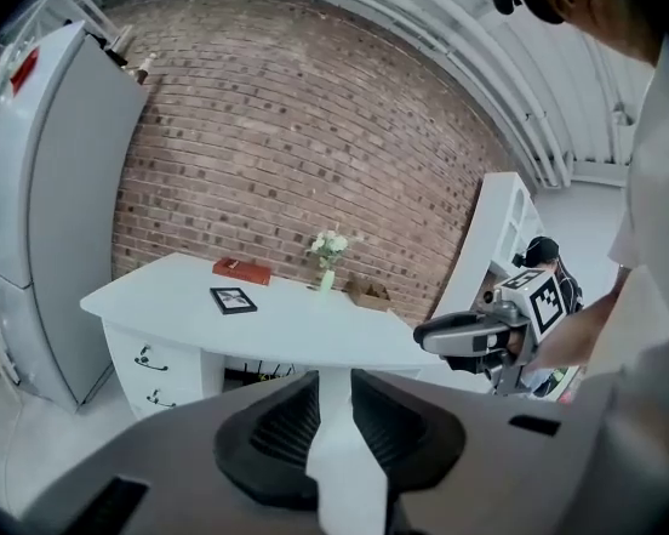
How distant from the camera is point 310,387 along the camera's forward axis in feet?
0.29

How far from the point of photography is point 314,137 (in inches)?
32.35

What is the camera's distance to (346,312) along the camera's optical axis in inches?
31.82

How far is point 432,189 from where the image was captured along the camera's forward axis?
42.88 inches

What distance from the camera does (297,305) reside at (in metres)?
0.71

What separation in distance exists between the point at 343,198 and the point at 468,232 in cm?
98.3

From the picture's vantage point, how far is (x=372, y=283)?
1056mm

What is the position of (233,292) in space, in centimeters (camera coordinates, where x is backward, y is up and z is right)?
(-58.9, -8.8, -35.5)

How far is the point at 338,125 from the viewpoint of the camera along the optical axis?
83.3cm

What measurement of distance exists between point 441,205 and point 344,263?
80.2 cm

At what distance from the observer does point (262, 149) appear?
0.77 m

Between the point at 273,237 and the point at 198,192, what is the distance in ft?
1.44

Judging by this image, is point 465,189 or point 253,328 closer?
point 253,328

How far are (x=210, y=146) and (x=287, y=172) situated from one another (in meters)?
0.41

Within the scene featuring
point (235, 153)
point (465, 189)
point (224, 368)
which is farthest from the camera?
point (465, 189)

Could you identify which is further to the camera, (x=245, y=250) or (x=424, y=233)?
(x=424, y=233)

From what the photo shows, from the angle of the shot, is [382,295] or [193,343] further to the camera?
[382,295]

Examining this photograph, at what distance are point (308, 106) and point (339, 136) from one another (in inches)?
8.97

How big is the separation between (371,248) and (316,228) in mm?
346

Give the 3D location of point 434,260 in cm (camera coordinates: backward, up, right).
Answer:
(-124.5, 5.7, 72.7)

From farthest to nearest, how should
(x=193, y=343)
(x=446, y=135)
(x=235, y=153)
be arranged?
(x=446, y=135) → (x=235, y=153) → (x=193, y=343)

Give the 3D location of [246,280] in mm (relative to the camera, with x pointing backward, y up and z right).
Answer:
(-752, -57, -384)

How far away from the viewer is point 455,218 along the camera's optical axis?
1208 millimetres
